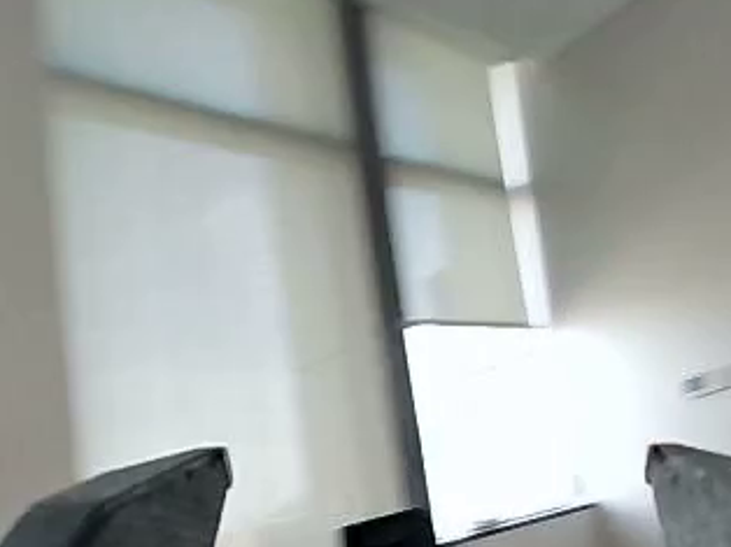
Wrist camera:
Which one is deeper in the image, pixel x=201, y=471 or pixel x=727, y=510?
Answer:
Pixel x=201, y=471
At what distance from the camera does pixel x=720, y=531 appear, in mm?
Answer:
Around 70 mm
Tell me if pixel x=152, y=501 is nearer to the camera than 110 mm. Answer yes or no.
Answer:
Yes
